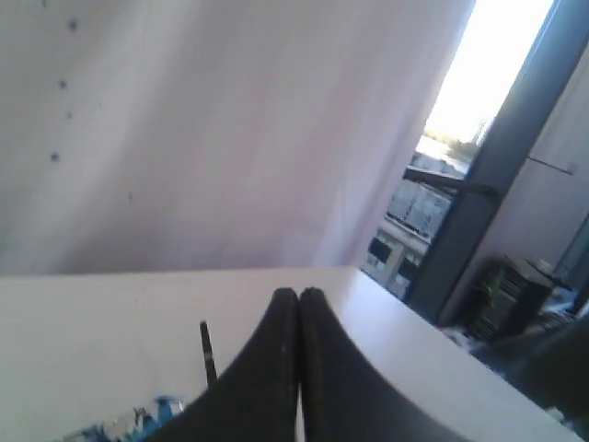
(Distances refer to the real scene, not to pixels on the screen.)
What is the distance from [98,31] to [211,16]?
0.152 metres

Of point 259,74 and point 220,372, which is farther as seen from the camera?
point 259,74

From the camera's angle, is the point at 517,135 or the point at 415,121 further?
the point at 517,135

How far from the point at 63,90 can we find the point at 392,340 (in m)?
0.635

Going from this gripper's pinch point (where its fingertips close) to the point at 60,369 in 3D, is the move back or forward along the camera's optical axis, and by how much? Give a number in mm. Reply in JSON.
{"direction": "forward", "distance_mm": 355}

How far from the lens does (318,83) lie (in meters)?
0.786

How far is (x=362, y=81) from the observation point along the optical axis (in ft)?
2.756

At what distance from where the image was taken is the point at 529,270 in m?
2.060

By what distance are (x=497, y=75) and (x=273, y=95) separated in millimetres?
1907

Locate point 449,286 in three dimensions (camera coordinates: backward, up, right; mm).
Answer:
(-1939, -366, 665)

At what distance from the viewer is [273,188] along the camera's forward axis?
831 mm

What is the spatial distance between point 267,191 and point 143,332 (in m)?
0.340

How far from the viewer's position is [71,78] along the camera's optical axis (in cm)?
57.2

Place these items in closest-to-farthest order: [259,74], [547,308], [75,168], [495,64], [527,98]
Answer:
[75,168]
[259,74]
[527,98]
[547,308]
[495,64]

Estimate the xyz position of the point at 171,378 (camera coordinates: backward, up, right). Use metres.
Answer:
(-0.513, -0.200, -0.137)

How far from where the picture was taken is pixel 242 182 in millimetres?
786

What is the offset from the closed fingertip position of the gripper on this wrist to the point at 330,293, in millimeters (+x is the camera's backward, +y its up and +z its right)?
(-769, -150, 72)

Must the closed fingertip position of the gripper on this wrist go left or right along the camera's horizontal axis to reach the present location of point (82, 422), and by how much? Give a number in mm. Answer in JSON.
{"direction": "left", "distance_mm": 197}

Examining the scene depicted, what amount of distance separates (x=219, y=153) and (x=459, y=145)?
1.945m

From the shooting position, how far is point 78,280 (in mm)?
644

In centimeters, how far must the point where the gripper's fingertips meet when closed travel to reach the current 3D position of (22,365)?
46.1

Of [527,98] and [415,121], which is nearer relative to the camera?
[415,121]

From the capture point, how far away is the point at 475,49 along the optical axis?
223.1cm

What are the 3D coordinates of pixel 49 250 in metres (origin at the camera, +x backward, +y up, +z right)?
(-0.650, -0.070, -0.347)

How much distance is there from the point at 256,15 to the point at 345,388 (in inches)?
26.39

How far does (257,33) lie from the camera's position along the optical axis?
0.681 metres

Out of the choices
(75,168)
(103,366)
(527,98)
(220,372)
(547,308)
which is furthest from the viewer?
(547,308)
